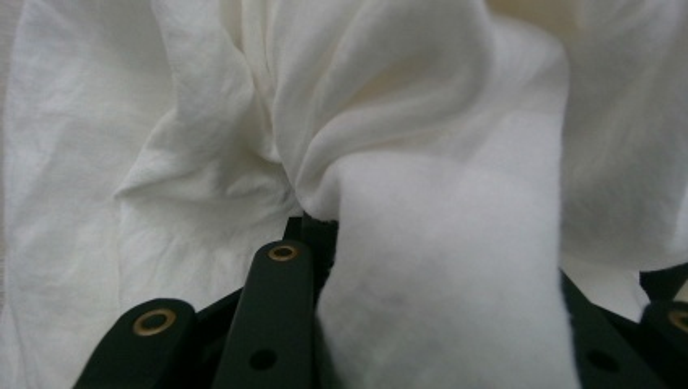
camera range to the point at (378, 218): 7.1 centimetres
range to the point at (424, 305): 6.1 centimetres
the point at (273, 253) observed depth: 8.0 centimetres
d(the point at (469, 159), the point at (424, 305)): 3.3 centimetres
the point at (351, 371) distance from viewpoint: 6.2 centimetres
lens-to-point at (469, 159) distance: 7.6 centimetres
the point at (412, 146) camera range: 7.9 centimetres
